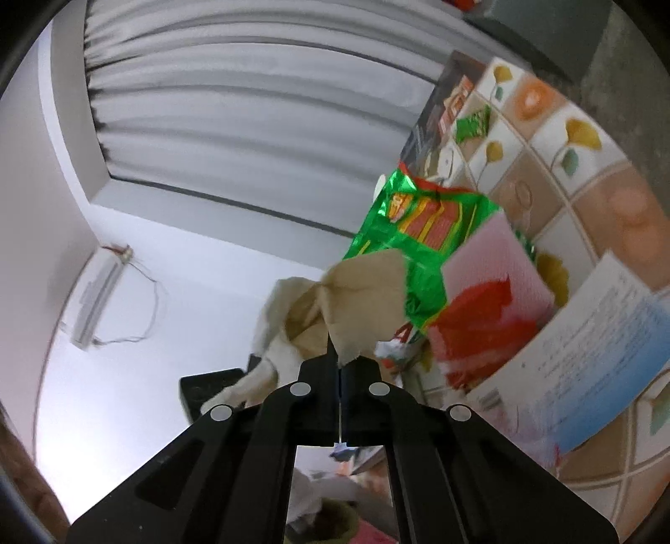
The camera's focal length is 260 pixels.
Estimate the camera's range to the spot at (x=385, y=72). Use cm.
73.3 cm.
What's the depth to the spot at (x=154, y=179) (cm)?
129.5 cm.
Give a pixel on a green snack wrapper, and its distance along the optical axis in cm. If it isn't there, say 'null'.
(x=415, y=226), 27.6 cm
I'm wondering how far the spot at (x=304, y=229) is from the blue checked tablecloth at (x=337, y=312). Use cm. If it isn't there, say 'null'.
null
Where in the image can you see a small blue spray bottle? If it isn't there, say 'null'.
null
